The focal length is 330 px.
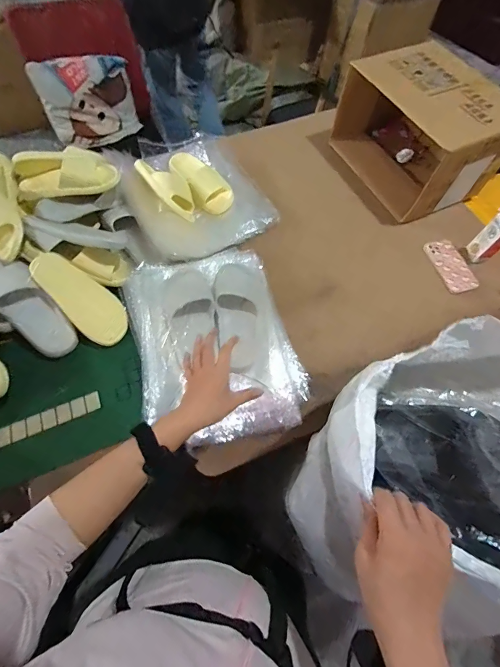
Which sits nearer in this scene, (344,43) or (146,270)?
(146,270)

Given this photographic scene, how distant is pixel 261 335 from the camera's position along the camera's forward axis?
721 mm

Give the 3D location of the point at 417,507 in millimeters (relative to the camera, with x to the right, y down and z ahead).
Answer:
(160, 166, 327)

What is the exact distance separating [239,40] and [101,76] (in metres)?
1.196

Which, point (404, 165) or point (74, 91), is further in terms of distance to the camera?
point (74, 91)

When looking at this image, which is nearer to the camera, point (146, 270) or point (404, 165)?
point (146, 270)

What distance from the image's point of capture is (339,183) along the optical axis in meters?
1.009

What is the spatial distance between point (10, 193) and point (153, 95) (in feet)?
3.199

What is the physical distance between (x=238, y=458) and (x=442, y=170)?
2.567 ft

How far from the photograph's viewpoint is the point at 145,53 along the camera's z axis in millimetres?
1254

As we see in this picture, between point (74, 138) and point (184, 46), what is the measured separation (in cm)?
61.5

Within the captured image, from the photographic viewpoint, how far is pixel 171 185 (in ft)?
2.751

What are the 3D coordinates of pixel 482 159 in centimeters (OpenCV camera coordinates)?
(56.9, -42.9, 81.0)

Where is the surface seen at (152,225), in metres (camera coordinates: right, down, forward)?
(-0.242, -0.268, 0.814)

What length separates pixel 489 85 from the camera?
78.5cm

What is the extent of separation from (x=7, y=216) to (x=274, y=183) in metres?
0.740

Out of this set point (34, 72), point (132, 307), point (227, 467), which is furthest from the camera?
point (34, 72)

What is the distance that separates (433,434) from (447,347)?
4.76 inches

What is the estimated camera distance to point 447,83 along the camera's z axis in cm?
79.8

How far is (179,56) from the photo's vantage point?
4.566ft

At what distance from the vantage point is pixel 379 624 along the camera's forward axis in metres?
0.286

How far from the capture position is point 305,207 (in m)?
1.060

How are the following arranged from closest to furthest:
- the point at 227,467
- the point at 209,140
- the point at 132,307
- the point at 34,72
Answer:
the point at 227,467 < the point at 132,307 < the point at 209,140 < the point at 34,72
